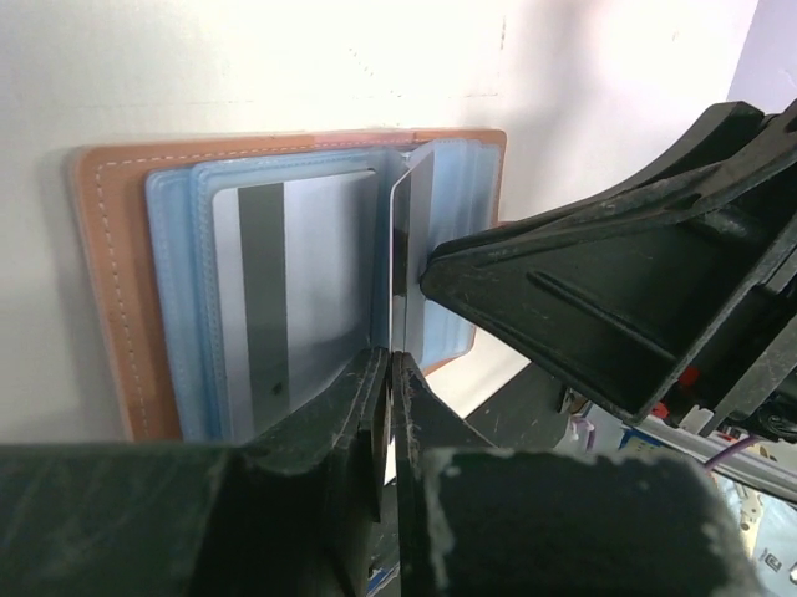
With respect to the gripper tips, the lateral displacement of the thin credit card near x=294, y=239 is 1.0 inches to the left.
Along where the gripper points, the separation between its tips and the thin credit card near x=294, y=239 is 0.5 inches.
